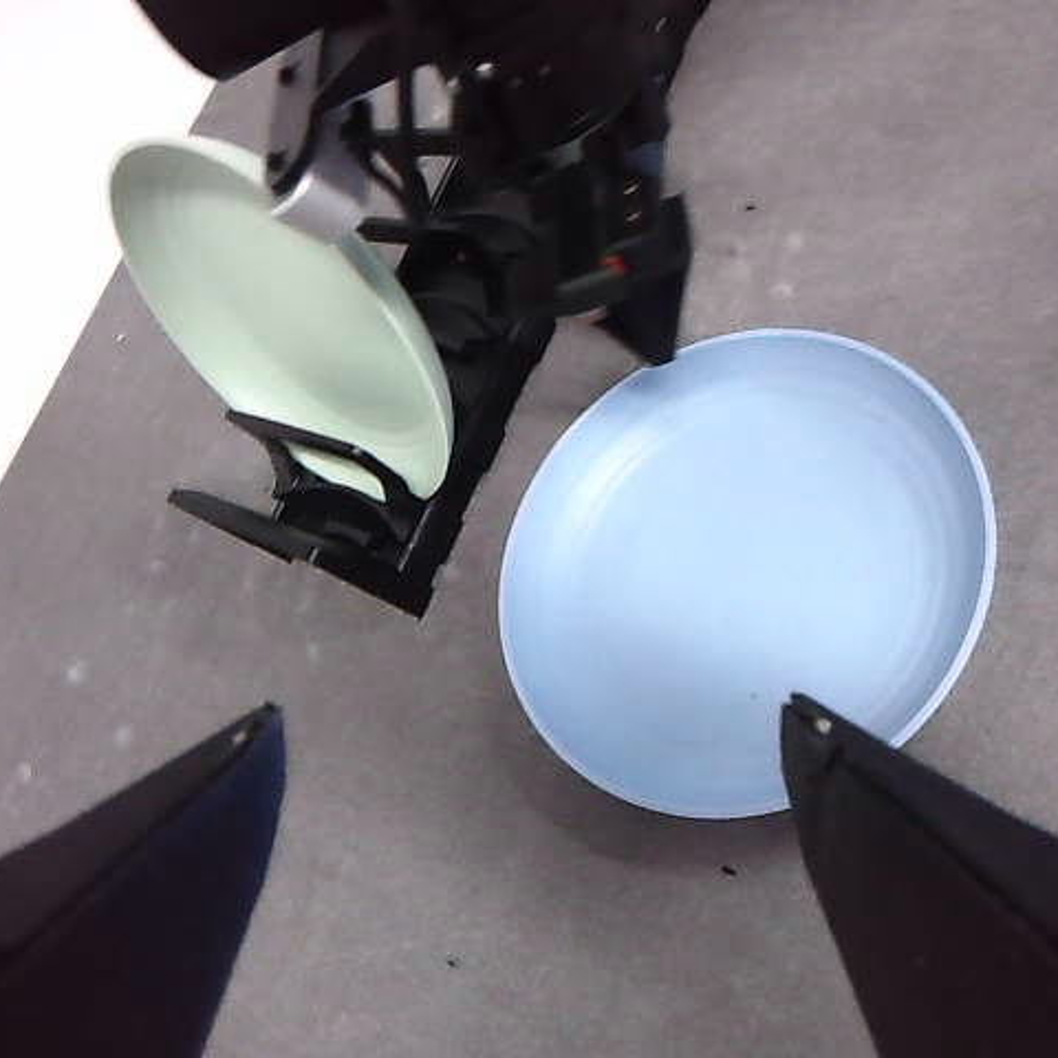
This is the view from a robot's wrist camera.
Find the depth of the blue plate @ (754, 527). Reply in plain English. Close to 0.402m.
Planning a pinch grasp: is the blue plate @ (754, 527) narrower than the 0.09m finger gap? Nope
